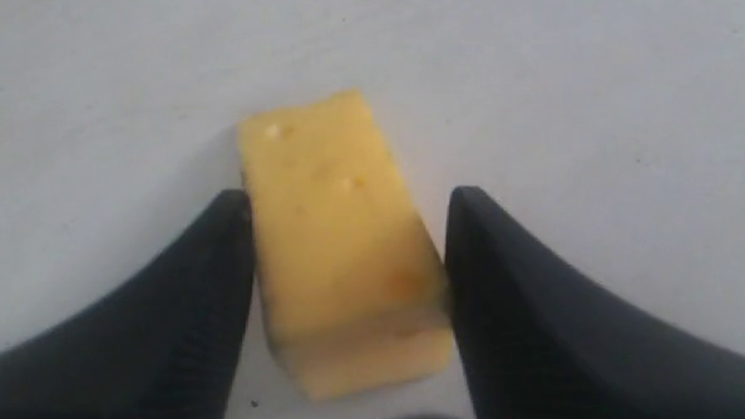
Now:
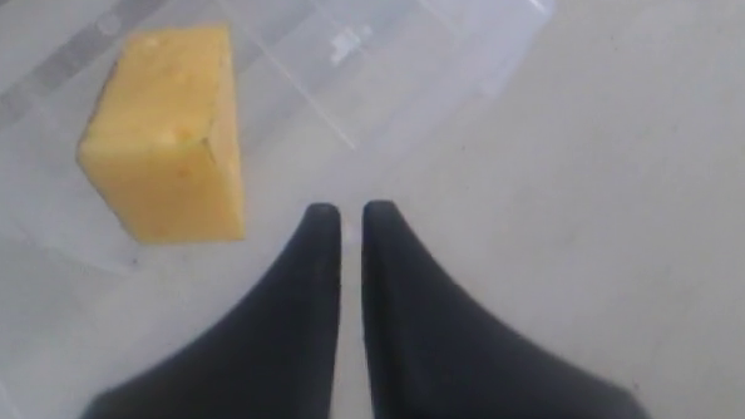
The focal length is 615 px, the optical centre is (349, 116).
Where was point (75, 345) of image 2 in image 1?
out of view
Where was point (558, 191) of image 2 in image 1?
[286, 23]
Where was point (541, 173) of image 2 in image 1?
out of view
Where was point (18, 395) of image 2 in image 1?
out of view
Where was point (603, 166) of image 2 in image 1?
[384, 0]
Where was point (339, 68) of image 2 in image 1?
out of view
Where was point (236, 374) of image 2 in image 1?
on the gripper
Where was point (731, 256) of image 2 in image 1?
[539, 220]
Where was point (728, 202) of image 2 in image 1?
[576, 121]
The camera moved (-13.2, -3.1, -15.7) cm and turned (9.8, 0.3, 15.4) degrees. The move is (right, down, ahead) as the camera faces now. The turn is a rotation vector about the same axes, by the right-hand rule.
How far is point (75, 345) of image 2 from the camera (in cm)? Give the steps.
In image 1: out of view, so can't triangulate
Depth ≈ 33.7 cm
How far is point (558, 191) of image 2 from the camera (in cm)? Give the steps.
In image 1: (286, 23)
Lens distortion: small
With the camera's turn undone = (286, 23) rotated by (-9.8, -0.3, -15.4) degrees = (275, 148)
Shift in x = 275 - 558 = -283 px
Pixels from centre = 275 - 349 = -74 px
Depth = (focal length · move right - pixels from centre · move ahead) / shift = (615 · (-13.2) - (-74) · (-15.7)) / (-283) = (-8118 - 1161.8) / (-283) = -9279.8 / (-283) = 32.8 cm
